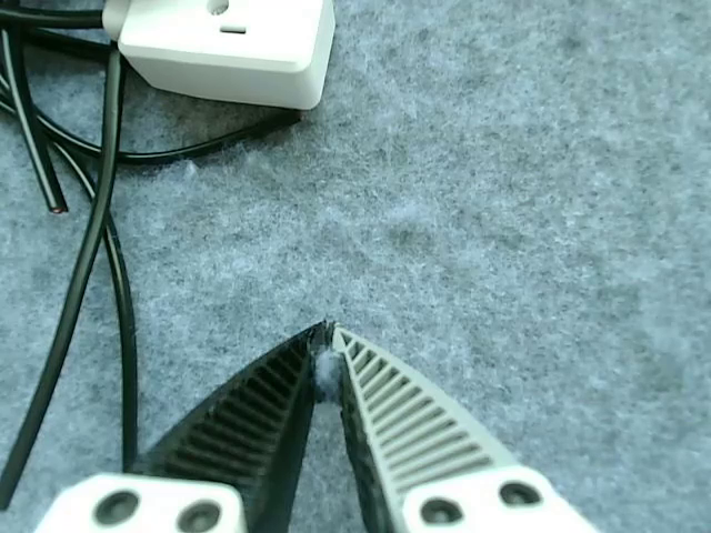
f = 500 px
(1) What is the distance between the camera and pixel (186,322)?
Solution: About 158 millimetres.
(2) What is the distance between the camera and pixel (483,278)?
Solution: About 152 millimetres.
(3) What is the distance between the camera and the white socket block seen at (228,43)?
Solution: About 132 millimetres.
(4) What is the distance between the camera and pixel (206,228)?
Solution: About 160 millimetres.
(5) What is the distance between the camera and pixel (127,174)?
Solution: About 163 millimetres.
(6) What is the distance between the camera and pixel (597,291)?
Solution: About 150 millimetres.
